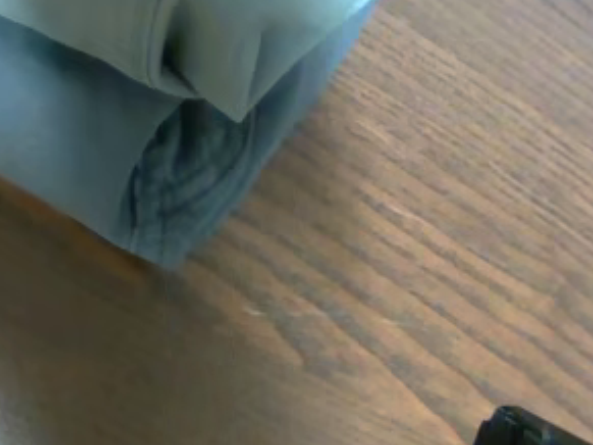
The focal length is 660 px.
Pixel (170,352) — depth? 210 millimetres
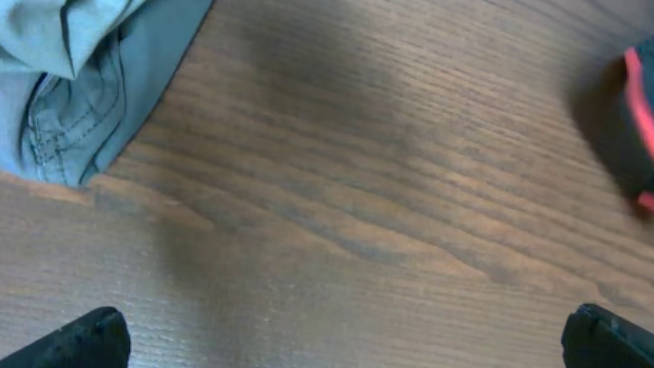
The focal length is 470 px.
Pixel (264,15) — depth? 274 millimetres
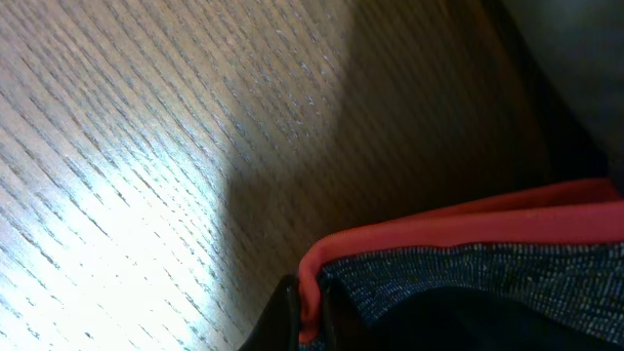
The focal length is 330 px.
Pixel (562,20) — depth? 84 millimetres
